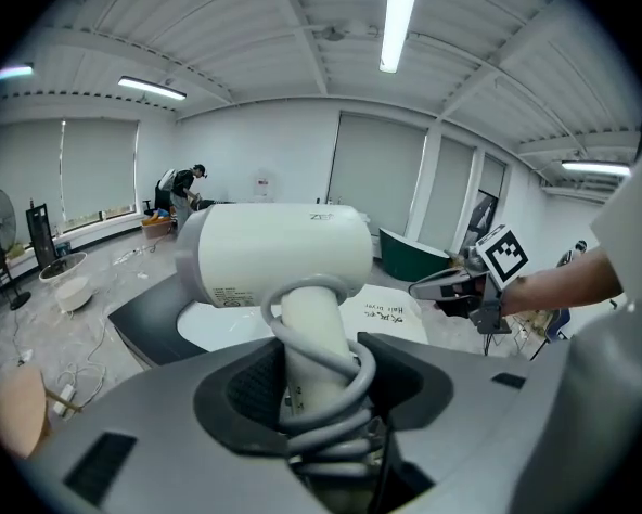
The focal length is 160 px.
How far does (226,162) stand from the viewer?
108.63 inches

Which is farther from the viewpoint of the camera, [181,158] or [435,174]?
[181,158]

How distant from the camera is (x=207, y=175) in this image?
290.9cm

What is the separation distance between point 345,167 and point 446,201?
1.877 m

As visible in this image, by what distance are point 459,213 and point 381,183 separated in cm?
156.4

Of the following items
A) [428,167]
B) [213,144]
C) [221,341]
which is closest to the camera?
[221,341]

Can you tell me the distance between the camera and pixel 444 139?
2047 millimetres

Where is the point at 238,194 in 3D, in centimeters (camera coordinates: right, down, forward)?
(-166.0, -125.5, 295.2)

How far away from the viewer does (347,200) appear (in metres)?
2.740

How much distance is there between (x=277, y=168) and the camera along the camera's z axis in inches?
105.38

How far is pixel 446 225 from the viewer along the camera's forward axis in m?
2.532

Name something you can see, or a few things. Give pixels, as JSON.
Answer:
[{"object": "hair dryer", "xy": [270, 251]}]

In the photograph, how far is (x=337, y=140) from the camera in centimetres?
242.9

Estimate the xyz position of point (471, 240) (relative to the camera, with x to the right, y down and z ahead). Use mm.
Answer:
(3191, -357, 2760)

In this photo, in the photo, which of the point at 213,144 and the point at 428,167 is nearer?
the point at 428,167

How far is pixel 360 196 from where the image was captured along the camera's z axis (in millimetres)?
2687

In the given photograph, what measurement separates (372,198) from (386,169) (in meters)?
0.558

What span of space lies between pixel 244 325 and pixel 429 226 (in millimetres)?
3170
